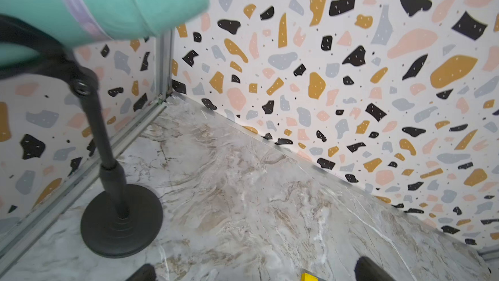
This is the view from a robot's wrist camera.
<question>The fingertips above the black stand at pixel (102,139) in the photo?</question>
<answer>No.</answer>
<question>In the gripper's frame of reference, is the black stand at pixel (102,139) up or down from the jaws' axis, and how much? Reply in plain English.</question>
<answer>The up/down move of the end effector in its own frame that lines it up with the black stand at pixel (102,139) is 0.025 metres up.</answer>
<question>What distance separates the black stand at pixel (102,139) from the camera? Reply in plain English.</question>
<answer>Looking through the camera, the black stand at pixel (102,139) is about 0.182 metres away.</answer>
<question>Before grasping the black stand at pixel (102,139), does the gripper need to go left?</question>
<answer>Yes.</answer>
